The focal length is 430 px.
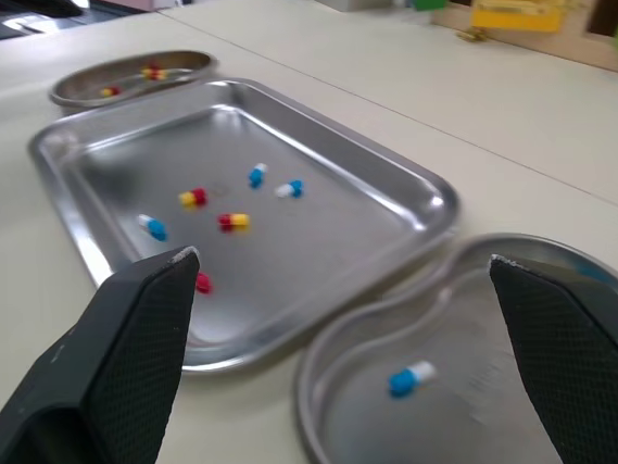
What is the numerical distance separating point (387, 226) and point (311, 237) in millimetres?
50

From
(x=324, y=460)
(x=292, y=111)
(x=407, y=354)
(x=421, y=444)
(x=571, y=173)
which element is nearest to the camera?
(x=324, y=460)

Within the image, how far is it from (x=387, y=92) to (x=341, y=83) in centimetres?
5.7

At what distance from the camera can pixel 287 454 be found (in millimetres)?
169

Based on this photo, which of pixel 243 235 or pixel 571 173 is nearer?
pixel 243 235

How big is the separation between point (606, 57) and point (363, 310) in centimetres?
47.8

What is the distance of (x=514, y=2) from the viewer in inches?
19.87

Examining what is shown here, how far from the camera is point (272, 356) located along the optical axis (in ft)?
0.666

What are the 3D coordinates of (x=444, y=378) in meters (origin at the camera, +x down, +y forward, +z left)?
(0.067, 0.190, -0.061)

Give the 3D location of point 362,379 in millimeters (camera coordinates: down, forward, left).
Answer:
(67, 190, -24)

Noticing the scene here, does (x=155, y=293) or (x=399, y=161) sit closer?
(x=155, y=293)

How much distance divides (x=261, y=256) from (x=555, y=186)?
0.220 metres

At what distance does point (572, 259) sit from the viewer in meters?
0.218

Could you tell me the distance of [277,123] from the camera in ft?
1.270

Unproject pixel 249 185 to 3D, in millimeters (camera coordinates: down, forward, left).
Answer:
(-36, 324, 46)

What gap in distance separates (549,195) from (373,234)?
135 millimetres

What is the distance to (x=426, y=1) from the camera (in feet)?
1.995

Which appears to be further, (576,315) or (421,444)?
(421,444)

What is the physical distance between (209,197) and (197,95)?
0.152 metres

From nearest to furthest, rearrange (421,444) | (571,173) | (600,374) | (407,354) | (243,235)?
(600,374)
(421,444)
(407,354)
(243,235)
(571,173)

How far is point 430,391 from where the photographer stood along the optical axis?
18.5cm

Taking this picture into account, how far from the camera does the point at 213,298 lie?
238mm

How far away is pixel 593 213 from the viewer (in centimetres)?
28.0
